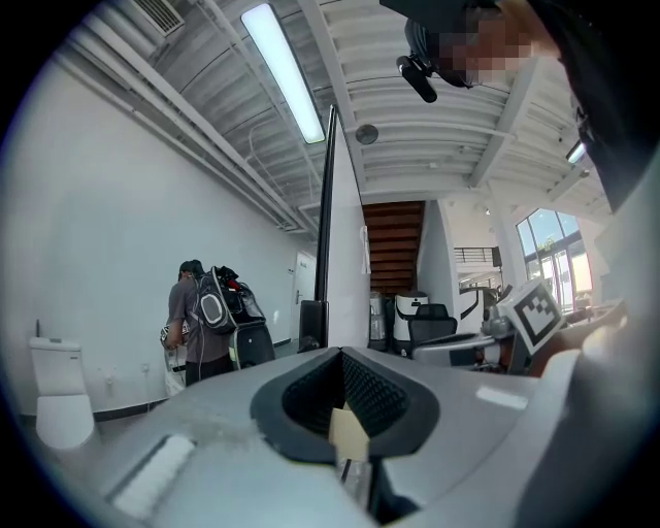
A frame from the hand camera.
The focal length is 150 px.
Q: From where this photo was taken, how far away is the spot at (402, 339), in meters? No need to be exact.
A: around 2.26 meters
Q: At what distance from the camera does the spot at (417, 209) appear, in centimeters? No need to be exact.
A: around 231 centimeters
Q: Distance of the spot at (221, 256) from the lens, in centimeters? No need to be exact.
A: around 176 centimeters
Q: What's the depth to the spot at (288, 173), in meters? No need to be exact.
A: around 1.99 meters
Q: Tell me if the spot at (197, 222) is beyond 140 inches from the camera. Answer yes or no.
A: no
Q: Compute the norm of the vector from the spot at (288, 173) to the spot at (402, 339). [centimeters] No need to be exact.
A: around 308 centimeters
